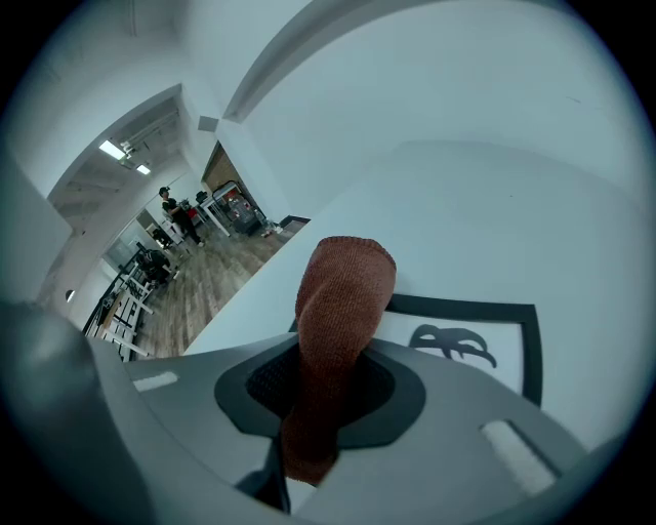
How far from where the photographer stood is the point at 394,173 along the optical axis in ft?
1.001

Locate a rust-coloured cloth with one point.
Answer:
[337,308]

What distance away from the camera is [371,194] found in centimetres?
26.6

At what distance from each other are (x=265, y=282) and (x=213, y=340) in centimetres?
10.2

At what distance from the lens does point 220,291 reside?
57.00 inches

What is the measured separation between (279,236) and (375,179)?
159.0cm

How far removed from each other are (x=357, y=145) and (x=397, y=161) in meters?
0.495

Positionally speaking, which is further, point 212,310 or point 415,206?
point 212,310

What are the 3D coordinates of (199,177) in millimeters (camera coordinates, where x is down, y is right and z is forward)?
(-2626, -4200, 3847)

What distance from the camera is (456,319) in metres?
0.087

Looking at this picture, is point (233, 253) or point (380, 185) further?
point (233, 253)

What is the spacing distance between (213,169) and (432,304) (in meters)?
4.180

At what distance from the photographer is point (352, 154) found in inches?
30.65

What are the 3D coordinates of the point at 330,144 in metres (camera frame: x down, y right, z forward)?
(-0.690, 0.014, 0.811)

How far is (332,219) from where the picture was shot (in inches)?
9.74

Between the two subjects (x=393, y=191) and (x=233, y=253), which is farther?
(x=233, y=253)

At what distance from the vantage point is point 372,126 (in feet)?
1.937

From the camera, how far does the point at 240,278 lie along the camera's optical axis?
58.33 inches
